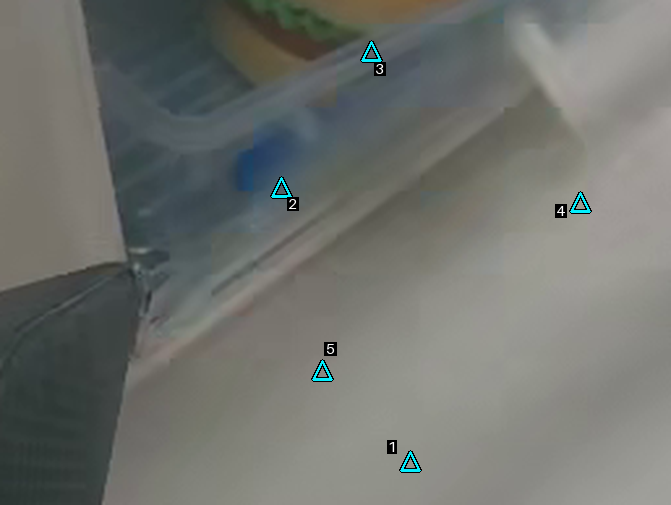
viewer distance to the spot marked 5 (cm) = 32.3
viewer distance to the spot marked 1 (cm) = 30.1
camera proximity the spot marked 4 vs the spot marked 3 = spot marked 3
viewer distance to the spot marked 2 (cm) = 29.0
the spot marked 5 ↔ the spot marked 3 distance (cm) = 10.1
